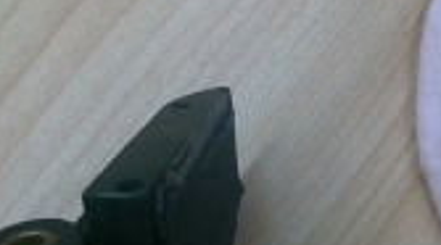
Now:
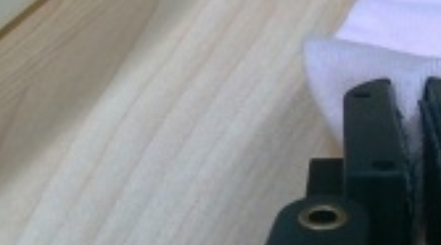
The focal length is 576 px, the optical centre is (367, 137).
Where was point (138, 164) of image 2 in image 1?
[48, 45]
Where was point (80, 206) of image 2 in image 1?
out of view
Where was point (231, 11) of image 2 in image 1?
out of view
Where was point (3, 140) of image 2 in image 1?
out of view
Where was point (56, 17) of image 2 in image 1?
out of view
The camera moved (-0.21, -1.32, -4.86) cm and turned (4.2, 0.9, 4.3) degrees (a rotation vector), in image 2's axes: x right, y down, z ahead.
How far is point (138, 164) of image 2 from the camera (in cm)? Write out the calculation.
In image 1: (48, 45)
Lens distortion: small
Without the rotation = (48, 45) rotated by (-4.2, -0.9, -4.3) degrees = (34, 112)
Disparity in x = 34 − 138 = -104 px
Pixels from centre = 34 − 367 = -333 px
Depth = (focal length × move right − pixels from centre × move ahead) ÷ disparity = (576 × (-0.21) − (-333) × (-4.86)) ÷ (-104) = (-120.96 − 1618.38) ÷ (-104) = -1739.34 ÷ (-104) = 16.7 cm
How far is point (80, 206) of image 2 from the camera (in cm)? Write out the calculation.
In image 1: out of view, so can't triangulate
Estimated depth ≈ 15.8 cm
